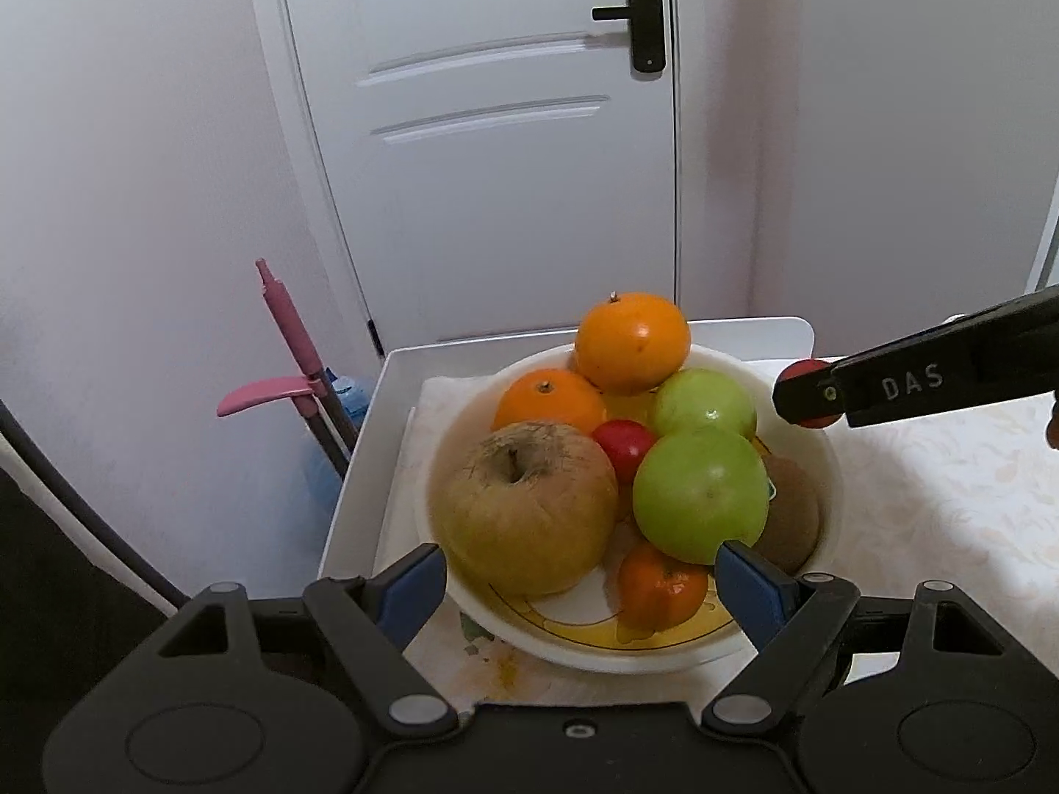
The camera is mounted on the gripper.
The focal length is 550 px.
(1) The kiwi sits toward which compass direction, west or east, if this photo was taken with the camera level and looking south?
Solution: west
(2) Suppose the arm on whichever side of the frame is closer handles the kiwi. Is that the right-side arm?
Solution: yes
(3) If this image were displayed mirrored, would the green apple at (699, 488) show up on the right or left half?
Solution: left
